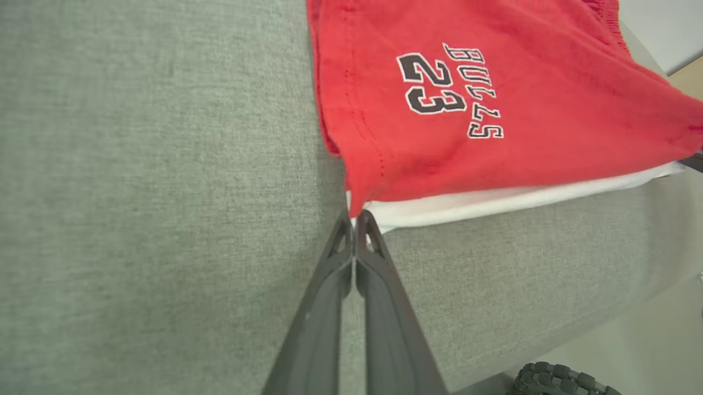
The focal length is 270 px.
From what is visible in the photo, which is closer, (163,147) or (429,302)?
(163,147)

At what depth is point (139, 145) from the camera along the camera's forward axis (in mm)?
83

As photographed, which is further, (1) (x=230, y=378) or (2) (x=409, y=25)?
(2) (x=409, y=25)

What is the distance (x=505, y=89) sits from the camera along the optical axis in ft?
0.505

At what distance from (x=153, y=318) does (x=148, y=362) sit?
12 mm

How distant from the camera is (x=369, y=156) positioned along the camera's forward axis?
103 millimetres

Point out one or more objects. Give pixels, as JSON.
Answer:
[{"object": "dark wheel", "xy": [566, 378]}]

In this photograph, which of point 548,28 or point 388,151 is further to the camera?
point 548,28

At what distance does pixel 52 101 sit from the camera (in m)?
0.078

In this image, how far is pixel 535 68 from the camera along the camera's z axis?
0.549 ft

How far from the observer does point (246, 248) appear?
0.087m

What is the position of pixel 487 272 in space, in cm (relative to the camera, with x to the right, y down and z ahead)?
(6.4, 3.9, 12.4)

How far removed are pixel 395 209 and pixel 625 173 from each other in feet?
0.572

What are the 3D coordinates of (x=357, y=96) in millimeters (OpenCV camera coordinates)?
(3, -41, 118)

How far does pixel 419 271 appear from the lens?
11.1cm

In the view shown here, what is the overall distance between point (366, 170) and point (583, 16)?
0.239 metres

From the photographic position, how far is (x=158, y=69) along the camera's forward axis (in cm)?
9.1

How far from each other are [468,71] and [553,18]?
0.346 feet
